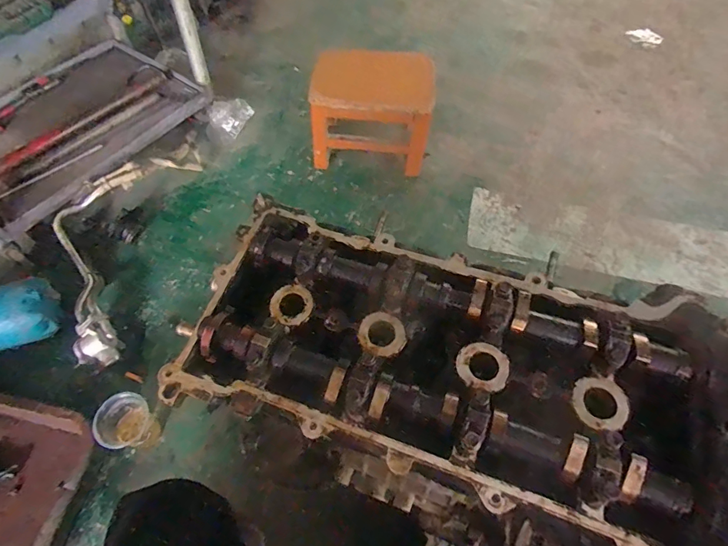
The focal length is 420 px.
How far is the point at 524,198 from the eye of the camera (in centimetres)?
119.0

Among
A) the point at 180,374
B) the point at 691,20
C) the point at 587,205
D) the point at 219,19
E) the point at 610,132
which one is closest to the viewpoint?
the point at 180,374

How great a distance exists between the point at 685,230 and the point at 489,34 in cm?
95.8

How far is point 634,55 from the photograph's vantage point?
61.10 inches

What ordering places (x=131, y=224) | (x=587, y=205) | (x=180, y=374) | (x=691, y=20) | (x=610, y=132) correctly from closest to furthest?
(x=180, y=374), (x=131, y=224), (x=587, y=205), (x=610, y=132), (x=691, y=20)

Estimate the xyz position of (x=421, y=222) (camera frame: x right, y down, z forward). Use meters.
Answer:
(0.145, -0.131, 1.088)

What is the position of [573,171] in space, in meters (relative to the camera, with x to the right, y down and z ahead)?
(0.596, -0.291, 1.241)

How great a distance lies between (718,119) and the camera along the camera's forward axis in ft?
4.418

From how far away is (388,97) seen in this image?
104.4cm

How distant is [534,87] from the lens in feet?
4.572

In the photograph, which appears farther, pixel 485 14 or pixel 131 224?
pixel 485 14

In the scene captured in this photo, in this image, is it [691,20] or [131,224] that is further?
[691,20]

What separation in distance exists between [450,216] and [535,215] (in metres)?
0.242

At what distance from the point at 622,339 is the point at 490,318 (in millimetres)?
97

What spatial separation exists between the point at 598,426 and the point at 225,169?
1.080 meters

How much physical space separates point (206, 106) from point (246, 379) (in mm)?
1062

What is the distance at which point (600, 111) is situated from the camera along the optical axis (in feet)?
4.463

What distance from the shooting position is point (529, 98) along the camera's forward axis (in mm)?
1365

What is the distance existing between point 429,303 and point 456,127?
1.057m

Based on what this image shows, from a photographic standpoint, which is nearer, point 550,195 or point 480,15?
point 550,195

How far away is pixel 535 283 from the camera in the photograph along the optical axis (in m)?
0.386

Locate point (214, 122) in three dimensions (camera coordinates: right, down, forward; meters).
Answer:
(-0.438, -0.441, 1.196)

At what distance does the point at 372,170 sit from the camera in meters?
1.180
